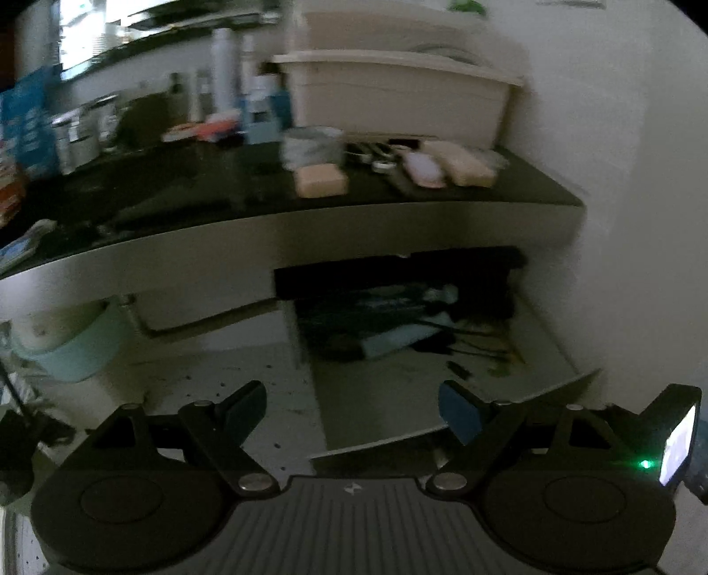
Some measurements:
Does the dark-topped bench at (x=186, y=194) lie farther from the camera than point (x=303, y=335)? Nope.
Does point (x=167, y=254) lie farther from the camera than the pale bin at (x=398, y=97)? Nope.
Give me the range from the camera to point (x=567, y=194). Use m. Close to 0.414 m.
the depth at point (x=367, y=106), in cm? 43.8 cm.
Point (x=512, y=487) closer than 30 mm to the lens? Nope.
